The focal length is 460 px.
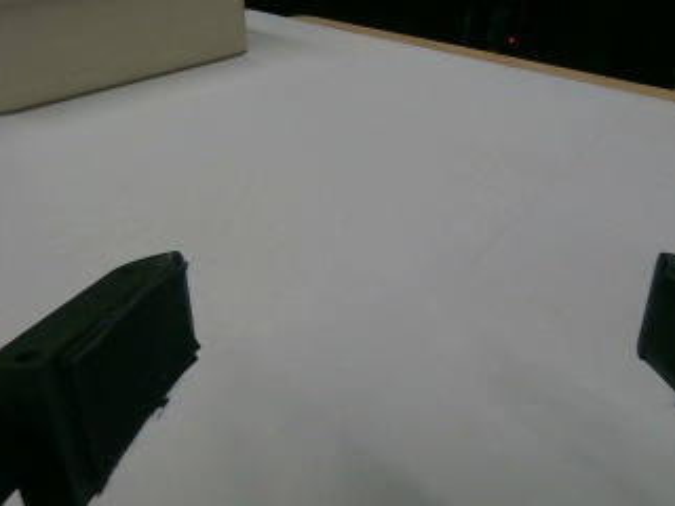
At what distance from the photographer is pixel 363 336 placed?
0.170m

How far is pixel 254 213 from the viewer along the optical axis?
0.787 ft

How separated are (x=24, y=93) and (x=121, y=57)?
2.99 inches

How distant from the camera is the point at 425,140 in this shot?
0.993ft

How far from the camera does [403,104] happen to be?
354mm

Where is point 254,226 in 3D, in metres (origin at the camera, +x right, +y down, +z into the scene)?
(-0.040, -0.013, 0.231)

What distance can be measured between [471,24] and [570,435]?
1.848m

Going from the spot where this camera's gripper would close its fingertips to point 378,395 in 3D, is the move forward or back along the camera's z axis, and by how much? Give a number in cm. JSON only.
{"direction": "forward", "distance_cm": 3.9}

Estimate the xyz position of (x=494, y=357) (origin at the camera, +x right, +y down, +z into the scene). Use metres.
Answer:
(0.056, 0.037, 0.160)

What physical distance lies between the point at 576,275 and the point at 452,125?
0.540 feet

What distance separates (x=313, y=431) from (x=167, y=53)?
38.4 cm

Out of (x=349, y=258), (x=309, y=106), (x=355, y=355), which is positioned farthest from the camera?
(x=309, y=106)

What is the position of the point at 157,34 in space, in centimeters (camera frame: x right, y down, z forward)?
(-15.2, -18.6, 40.2)

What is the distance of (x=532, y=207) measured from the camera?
235mm

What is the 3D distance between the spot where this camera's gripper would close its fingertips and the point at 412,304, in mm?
73

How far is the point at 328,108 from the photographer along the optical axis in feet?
1.147

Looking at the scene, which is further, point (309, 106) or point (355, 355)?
point (309, 106)

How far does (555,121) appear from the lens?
1.061ft

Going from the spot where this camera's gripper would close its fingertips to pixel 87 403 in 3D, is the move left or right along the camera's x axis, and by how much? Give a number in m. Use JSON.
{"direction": "left", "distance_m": 0.052}

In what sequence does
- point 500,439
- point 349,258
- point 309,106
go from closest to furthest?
point 500,439, point 349,258, point 309,106

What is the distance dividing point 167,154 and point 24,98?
147 millimetres

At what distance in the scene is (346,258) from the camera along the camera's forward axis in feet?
0.680

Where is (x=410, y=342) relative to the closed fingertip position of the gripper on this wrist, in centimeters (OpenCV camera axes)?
(0.8, 2.6, 5.6)

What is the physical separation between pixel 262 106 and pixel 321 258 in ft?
0.641

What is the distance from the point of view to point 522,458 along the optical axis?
0.428 ft

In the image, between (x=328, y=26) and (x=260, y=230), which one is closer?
(x=260, y=230)
